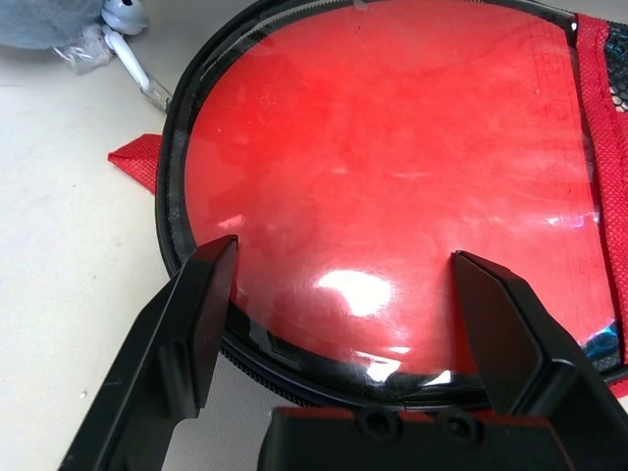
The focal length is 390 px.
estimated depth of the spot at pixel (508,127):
15.4 cm
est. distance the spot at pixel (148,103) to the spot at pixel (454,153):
13.6 cm
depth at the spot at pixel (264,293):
12.7 cm
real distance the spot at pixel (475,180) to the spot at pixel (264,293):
9.0 cm
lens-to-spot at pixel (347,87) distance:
15.4 cm
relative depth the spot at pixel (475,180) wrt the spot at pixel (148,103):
-3.0 cm
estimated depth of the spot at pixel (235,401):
13.3 cm
